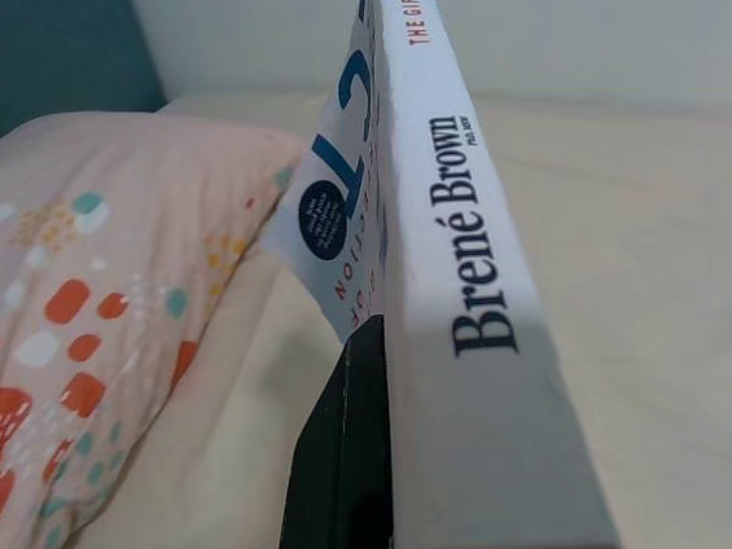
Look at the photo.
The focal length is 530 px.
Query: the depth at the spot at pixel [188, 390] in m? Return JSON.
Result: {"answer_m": 0.456}
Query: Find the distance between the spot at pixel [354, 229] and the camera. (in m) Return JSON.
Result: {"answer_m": 0.192}
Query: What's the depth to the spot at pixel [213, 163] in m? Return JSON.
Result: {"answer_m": 0.528}
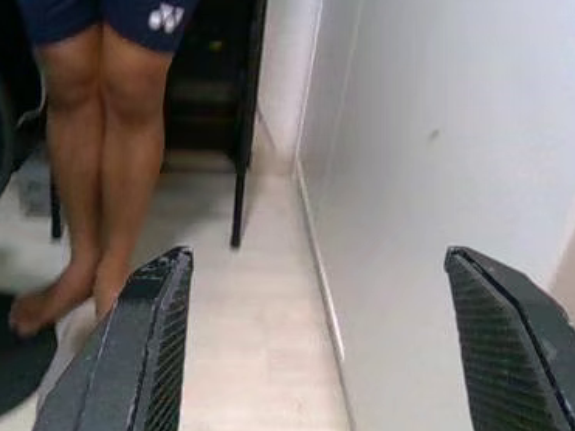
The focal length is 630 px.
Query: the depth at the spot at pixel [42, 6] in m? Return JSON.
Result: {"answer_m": 0.947}
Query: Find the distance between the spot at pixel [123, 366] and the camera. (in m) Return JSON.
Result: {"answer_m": 0.078}
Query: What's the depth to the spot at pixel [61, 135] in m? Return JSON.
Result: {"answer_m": 1.096}
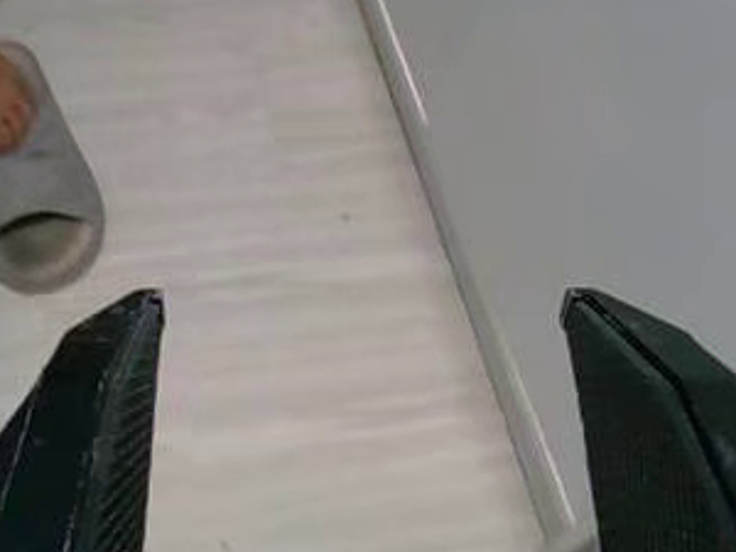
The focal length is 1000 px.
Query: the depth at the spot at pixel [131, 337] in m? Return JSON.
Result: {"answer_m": 0.096}
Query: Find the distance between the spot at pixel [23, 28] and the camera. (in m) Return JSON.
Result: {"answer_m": 0.973}
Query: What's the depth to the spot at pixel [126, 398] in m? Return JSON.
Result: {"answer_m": 0.089}
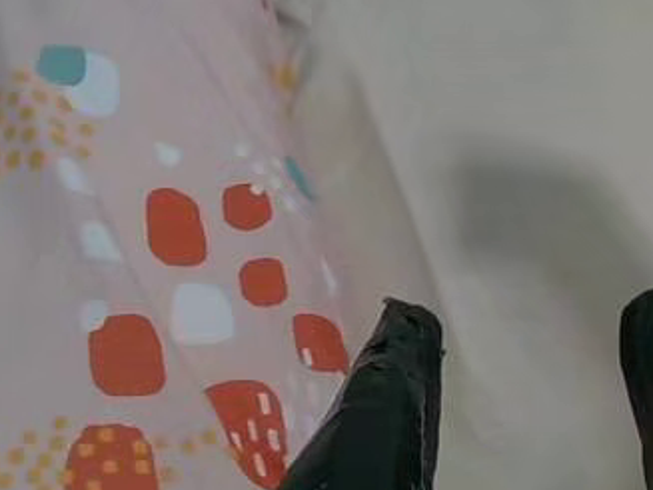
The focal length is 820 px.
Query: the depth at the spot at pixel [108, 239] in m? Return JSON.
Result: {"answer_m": 0.314}
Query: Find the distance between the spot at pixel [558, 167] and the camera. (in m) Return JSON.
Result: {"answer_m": 0.445}
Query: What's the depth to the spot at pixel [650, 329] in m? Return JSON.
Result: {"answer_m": 0.094}
